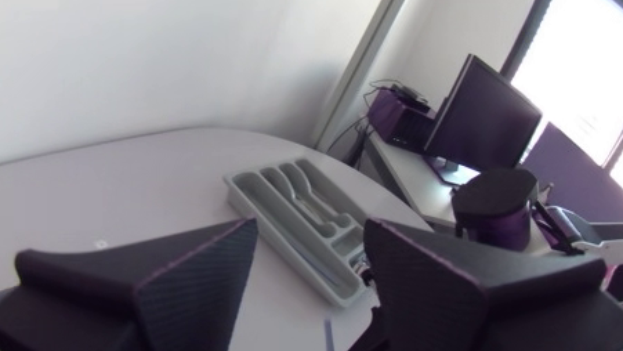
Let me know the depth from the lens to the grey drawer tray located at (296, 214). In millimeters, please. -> 644 mm.
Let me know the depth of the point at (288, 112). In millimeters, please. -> 1231 mm.
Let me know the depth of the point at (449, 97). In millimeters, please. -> 1143 mm.
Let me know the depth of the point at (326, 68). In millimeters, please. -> 1254 mm.
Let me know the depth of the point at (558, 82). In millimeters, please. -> 1657 mm.
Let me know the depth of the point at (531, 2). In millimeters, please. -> 1504 mm.
